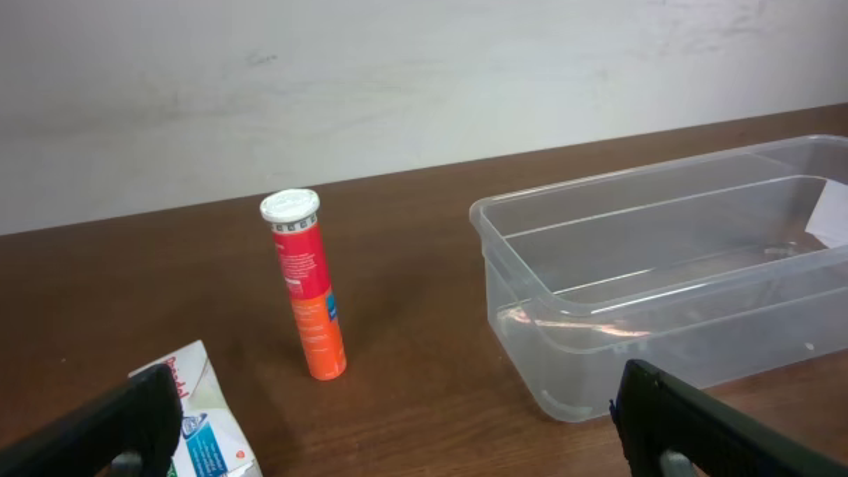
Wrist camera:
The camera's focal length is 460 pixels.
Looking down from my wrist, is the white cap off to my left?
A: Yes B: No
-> A
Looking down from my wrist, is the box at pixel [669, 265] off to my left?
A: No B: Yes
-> A
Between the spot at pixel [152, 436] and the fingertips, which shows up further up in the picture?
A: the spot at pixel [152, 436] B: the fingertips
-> B
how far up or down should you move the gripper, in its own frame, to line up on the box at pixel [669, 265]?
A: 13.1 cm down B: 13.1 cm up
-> A
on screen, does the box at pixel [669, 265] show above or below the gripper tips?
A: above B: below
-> A
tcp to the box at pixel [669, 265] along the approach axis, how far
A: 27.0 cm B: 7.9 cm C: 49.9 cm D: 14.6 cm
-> A
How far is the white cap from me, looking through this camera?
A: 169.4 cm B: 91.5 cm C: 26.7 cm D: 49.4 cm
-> C
